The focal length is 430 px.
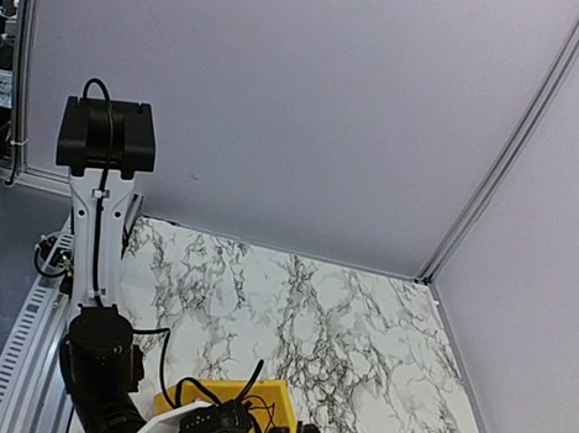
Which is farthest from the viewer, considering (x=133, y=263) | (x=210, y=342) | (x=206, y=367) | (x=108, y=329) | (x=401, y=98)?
(x=401, y=98)

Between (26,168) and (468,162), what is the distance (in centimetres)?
98.6

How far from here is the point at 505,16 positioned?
0.70m

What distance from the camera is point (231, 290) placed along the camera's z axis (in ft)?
2.56

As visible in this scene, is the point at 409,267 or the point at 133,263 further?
the point at 409,267

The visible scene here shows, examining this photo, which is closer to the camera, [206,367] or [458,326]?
[206,367]

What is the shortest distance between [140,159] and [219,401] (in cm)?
31.9

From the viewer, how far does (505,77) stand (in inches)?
30.45

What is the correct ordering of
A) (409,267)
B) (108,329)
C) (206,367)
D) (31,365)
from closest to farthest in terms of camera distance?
(108,329), (31,365), (206,367), (409,267)

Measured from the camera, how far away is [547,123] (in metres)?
0.77

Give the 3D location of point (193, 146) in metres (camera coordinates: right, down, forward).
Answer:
(-0.195, -0.143, 0.845)

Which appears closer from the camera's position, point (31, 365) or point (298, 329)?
point (31, 365)

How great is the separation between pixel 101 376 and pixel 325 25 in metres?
0.66

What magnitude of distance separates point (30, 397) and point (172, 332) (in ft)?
0.84

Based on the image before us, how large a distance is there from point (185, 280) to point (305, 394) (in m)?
0.29

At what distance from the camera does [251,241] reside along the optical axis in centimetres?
99.2

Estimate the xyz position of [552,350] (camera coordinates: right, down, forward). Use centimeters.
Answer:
(46.2, 23.3, 62.3)

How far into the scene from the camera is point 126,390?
33.7 cm

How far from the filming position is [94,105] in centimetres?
37.8

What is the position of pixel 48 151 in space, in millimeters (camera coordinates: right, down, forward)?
(-521, -144, 816)

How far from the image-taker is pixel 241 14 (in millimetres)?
694

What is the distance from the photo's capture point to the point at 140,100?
30.47 inches

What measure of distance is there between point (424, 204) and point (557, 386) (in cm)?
50.9
